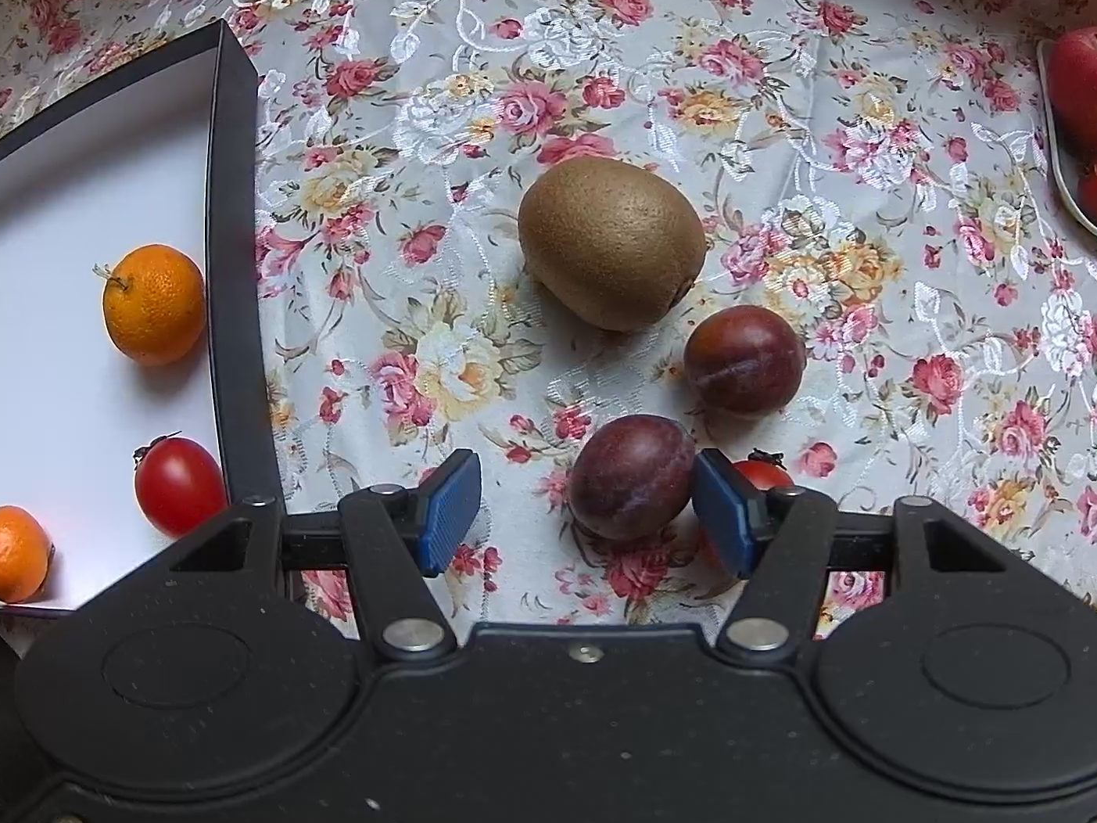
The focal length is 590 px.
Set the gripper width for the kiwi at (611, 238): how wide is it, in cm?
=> 5.4 cm.
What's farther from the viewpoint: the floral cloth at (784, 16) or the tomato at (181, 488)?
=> The floral cloth.
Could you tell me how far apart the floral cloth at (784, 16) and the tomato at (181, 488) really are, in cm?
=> 30.6 cm.
